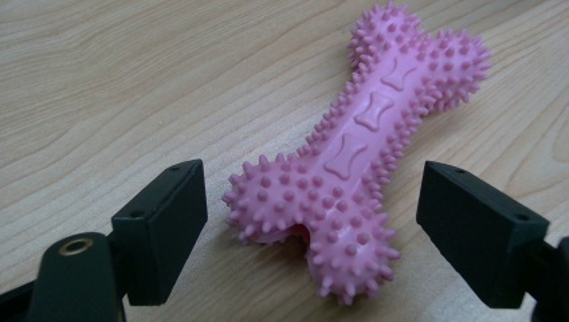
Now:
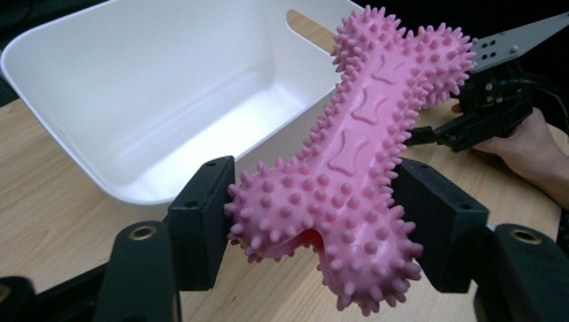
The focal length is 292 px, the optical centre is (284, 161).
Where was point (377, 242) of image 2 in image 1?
moved
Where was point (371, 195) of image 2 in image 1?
moved
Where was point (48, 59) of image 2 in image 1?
out of view
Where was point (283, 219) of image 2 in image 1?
moved
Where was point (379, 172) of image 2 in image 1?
moved
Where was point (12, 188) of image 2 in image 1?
out of view
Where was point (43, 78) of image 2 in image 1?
out of view
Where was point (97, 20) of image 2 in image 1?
out of view
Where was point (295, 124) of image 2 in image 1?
out of view
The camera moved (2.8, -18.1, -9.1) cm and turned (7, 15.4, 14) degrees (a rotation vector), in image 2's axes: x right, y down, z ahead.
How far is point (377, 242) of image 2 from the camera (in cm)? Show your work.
Same point in image 1: it moved, so can't triangulate
Estimated depth ~ 7.3 cm
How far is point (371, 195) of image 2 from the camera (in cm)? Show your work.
Same point in image 1: it moved, so can't triangulate
Estimated depth ~ 7.8 cm
